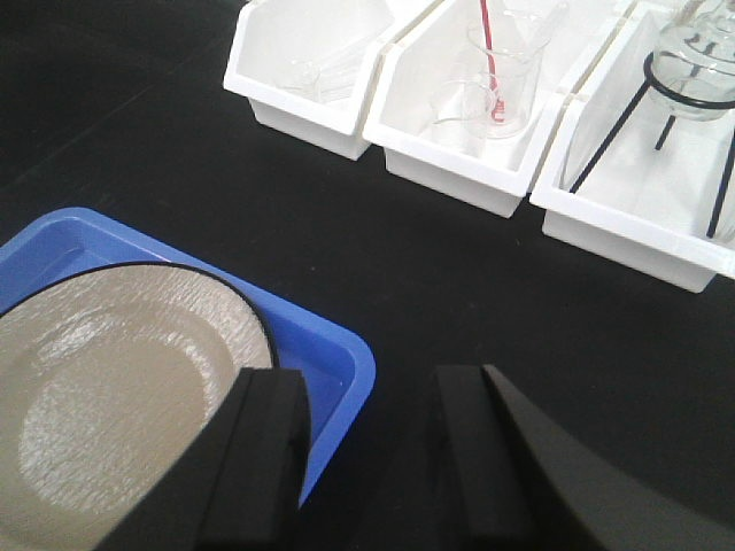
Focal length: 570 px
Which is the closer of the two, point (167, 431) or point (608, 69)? Point (167, 431)
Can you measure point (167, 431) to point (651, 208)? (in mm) 442 mm
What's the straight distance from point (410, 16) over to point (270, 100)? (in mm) 155 mm
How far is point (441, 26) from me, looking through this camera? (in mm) 534 mm
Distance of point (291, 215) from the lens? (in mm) 545 mm
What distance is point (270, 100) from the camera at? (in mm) 563 mm
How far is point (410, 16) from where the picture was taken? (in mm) 513 mm
